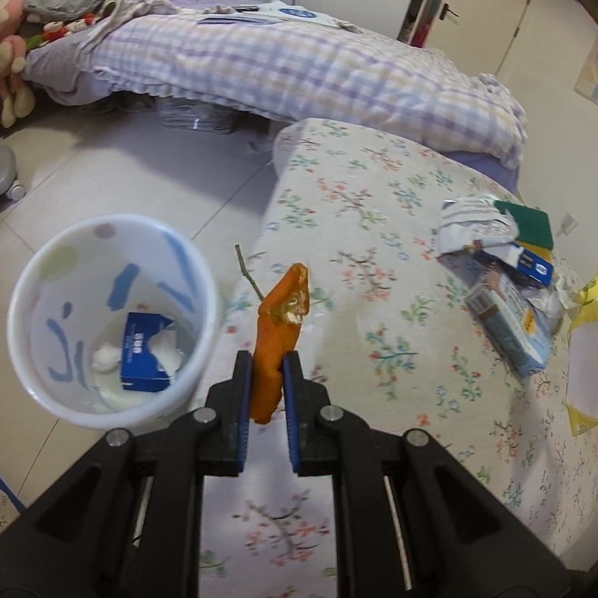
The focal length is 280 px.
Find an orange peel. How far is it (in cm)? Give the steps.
Pixel: (278, 331)
Opposite edges: (256, 336), (294, 348)
Size in pixels = sqrt((294 - 256)**2 + (348 - 336)**2) = 40 px
Actual size ~ 1.7 cm
Depth = focal length * actual size / size in pixels = 280 * 1.7 / 40 = 11.9 cm
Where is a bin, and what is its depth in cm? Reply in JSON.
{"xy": [113, 318], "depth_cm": 34.1}
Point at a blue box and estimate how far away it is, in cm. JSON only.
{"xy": [145, 354], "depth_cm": 32.6}
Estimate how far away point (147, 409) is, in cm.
16.1
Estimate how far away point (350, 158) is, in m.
0.314
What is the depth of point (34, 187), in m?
0.615
